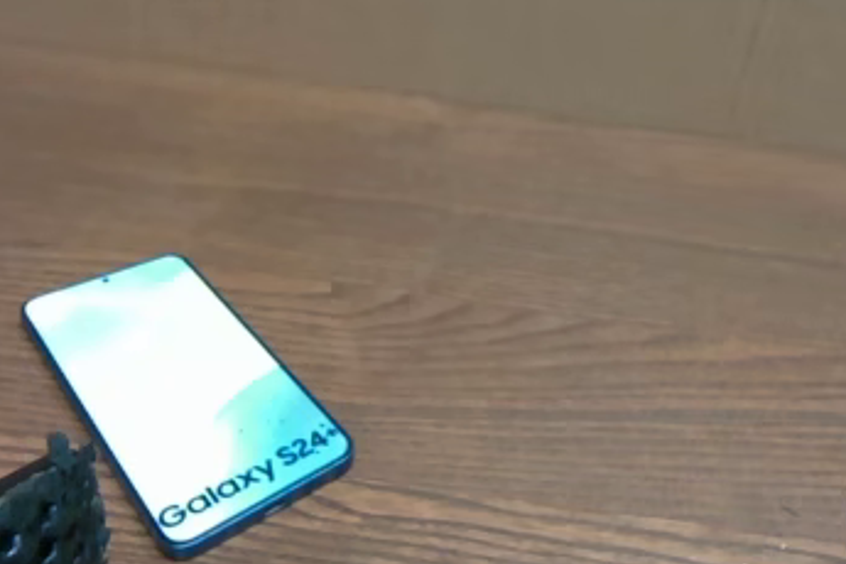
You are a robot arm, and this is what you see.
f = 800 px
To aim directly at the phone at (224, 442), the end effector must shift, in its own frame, down.
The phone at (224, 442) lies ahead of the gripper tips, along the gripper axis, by 15.9 centimetres.
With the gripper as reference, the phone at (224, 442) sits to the left.
